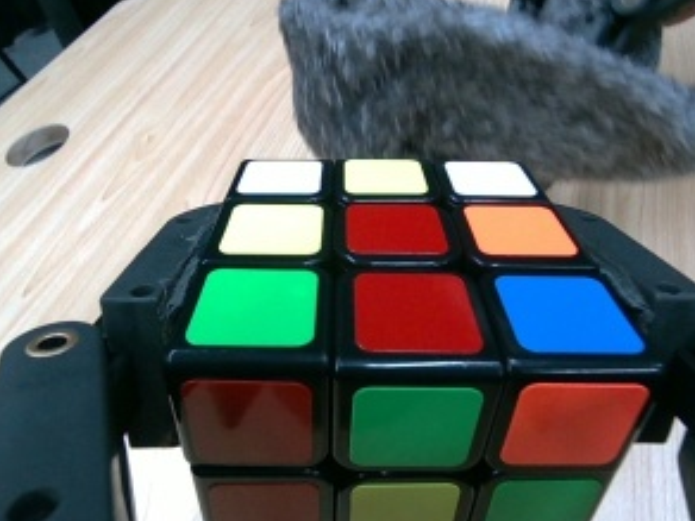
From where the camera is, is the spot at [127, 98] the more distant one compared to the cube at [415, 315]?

yes

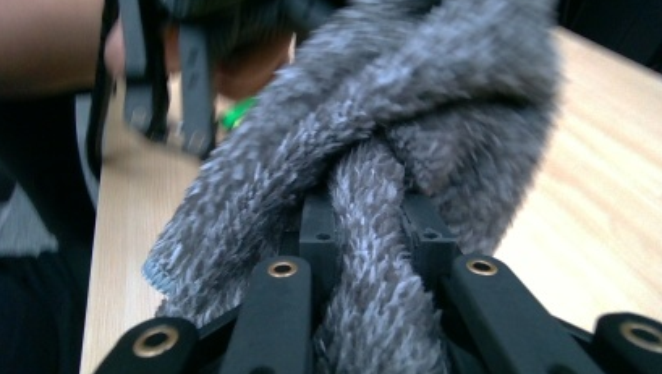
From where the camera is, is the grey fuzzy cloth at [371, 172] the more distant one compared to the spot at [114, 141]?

no

